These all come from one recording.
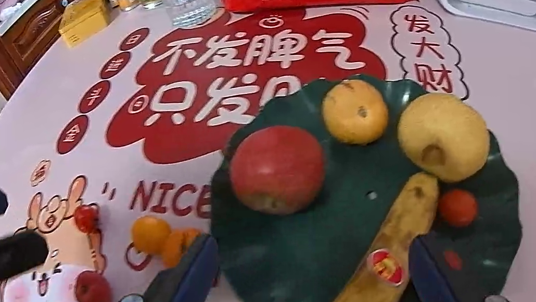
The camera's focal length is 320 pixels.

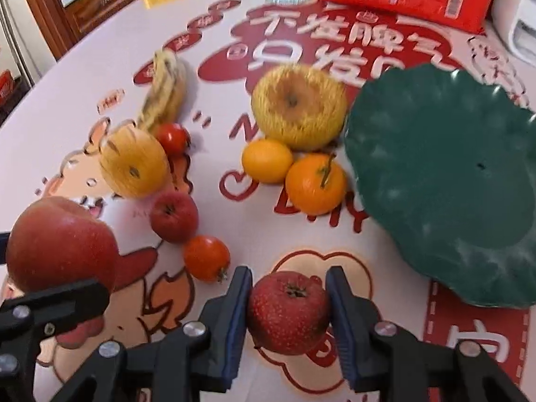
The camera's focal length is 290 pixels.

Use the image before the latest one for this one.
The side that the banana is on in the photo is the right.
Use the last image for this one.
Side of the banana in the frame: left.
